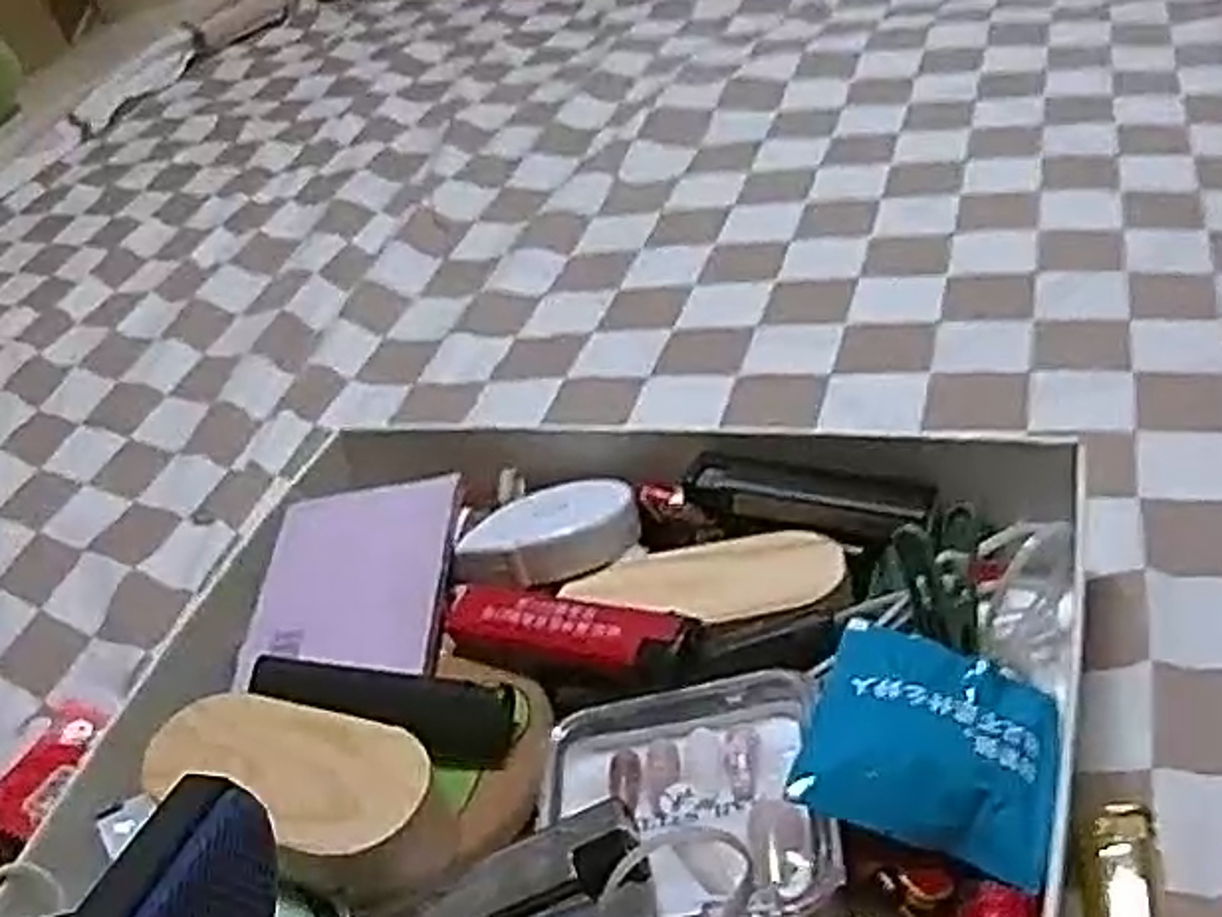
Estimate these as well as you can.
[request] Is the blue packet's width under 15 cm?
A) Yes B) No
[reply] A
